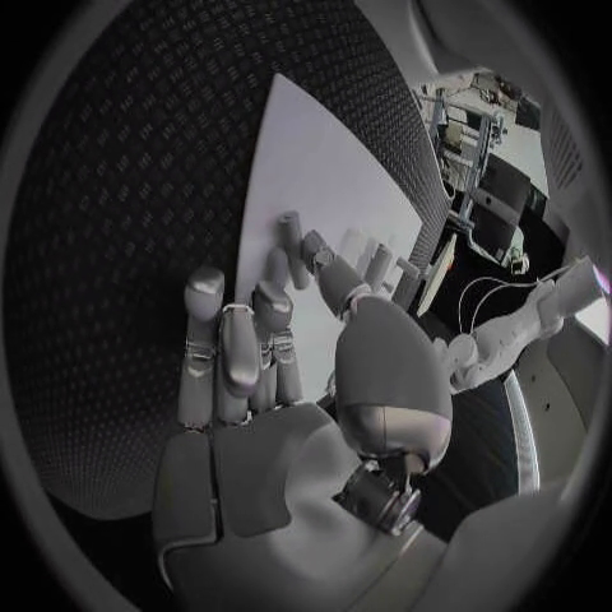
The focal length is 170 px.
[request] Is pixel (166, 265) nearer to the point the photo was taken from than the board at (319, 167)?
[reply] Yes
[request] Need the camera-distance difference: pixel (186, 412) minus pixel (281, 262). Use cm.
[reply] Approximately -5.5 cm
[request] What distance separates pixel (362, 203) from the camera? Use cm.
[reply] Approximately 15.7 cm
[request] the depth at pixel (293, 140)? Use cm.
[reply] Approximately 9.0 cm
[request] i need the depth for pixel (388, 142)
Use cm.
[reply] Approximately 14.1 cm
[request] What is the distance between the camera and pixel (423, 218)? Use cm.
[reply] Approximately 31.3 cm
